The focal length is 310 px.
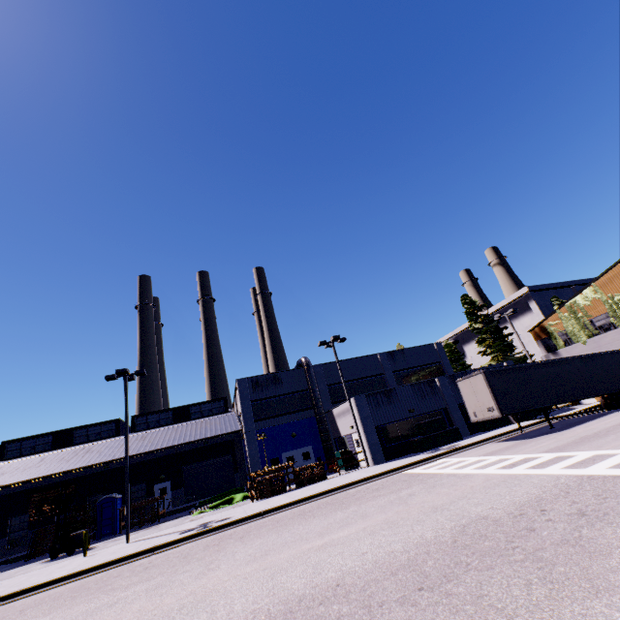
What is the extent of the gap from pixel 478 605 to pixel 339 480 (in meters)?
16.2

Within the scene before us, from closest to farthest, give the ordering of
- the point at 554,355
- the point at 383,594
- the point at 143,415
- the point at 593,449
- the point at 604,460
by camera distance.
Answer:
1. the point at 383,594
2. the point at 604,460
3. the point at 593,449
4. the point at 554,355
5. the point at 143,415

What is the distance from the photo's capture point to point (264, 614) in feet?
19.1

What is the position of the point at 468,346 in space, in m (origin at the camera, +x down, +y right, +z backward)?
(6.94, 30.26, -59.22)

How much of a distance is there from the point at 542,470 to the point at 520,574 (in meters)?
7.22

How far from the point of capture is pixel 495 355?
3381cm

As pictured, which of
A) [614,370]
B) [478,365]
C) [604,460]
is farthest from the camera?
[478,365]

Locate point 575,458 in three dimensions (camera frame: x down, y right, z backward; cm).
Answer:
(513, 918, -1070)

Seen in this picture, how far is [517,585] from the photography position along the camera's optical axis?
4617 millimetres

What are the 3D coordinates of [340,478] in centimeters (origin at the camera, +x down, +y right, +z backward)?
(1117, 203, -2059)

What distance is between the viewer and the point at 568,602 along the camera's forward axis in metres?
4.00

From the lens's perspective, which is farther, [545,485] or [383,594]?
[545,485]

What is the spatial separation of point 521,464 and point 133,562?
54.8ft

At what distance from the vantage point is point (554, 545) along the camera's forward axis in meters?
5.45

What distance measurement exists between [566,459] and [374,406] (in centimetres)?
1437

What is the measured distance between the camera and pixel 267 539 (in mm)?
11203

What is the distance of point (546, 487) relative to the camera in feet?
28.1

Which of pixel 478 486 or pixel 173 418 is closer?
pixel 478 486

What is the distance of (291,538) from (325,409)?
2111 cm

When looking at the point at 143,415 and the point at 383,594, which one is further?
the point at 143,415

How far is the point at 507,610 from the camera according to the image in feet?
13.6

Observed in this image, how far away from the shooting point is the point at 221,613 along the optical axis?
634cm

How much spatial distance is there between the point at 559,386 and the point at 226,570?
21870 millimetres
